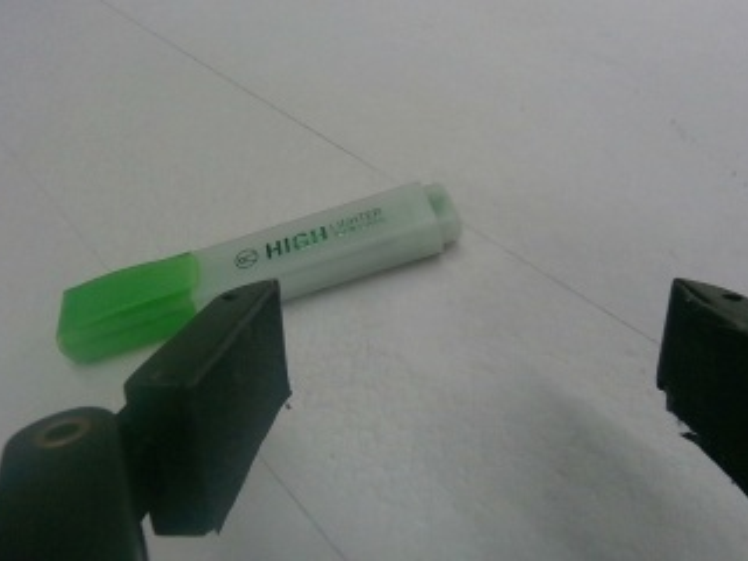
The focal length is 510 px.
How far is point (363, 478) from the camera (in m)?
0.12
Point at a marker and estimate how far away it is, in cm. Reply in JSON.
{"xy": [391, 227], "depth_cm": 15.3}
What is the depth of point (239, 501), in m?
0.12
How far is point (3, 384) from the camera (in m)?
0.15
